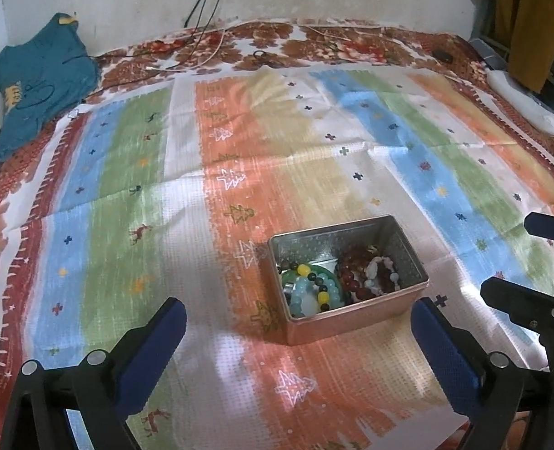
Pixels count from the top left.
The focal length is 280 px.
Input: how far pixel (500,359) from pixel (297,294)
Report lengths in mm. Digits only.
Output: 244
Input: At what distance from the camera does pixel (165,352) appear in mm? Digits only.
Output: 91
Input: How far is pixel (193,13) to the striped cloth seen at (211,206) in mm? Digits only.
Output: 880
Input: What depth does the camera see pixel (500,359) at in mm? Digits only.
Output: 56
